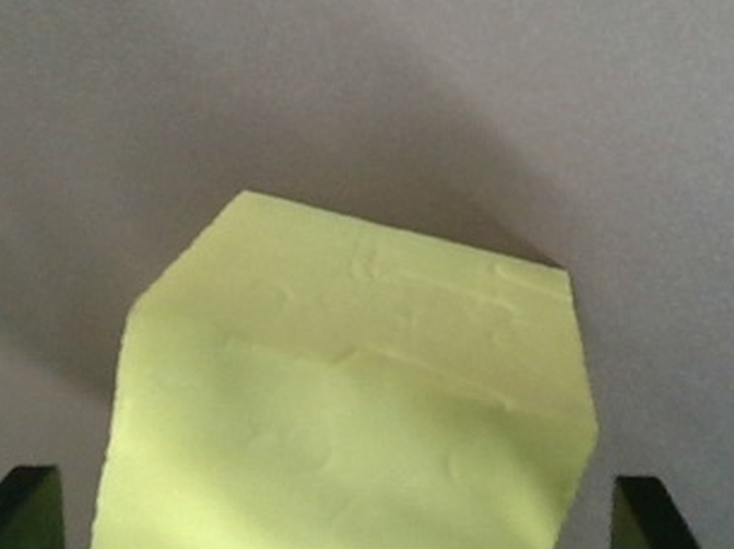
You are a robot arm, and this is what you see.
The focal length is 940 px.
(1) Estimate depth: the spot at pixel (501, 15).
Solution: about 16.2 cm
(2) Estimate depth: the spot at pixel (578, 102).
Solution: about 16.6 cm
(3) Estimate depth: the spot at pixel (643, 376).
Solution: about 18.4 cm
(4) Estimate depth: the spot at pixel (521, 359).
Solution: about 13.9 cm
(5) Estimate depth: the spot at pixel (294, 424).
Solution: about 12.6 cm
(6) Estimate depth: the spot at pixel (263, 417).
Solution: about 12.6 cm
